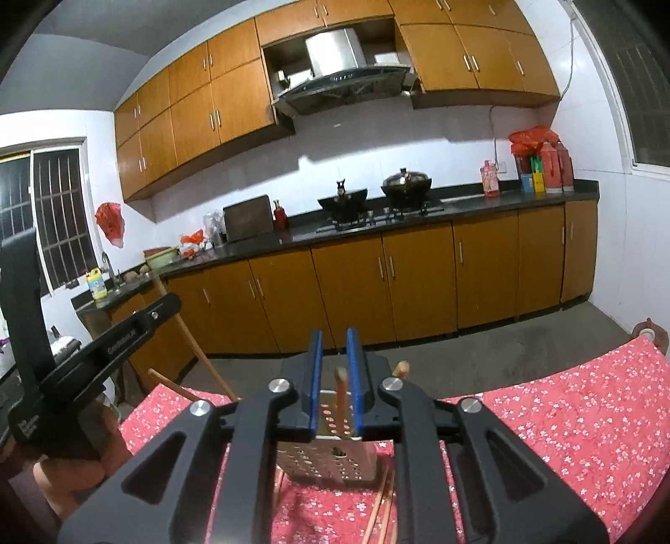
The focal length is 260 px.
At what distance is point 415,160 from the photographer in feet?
5.35

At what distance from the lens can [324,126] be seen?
5.420ft

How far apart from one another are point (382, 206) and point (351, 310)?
0.78 metres

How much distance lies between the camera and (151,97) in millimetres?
1333

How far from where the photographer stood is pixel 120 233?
1647 mm

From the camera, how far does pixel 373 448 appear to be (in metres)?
0.25

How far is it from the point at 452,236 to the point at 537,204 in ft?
1.95

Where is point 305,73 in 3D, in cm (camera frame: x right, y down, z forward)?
(-22.0, -150.9, 150.1)

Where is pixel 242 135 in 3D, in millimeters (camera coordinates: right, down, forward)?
(-584, -875, 1394)

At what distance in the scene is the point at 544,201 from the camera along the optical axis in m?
1.07

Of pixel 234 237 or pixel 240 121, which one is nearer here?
pixel 240 121

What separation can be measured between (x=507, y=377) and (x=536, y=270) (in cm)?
67.0

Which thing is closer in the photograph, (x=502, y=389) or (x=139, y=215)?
(x=502, y=389)

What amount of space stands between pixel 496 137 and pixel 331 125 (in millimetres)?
1254

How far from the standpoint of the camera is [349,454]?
21.5cm

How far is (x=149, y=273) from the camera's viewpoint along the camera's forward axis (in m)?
1.80

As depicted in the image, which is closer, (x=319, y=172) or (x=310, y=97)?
(x=310, y=97)
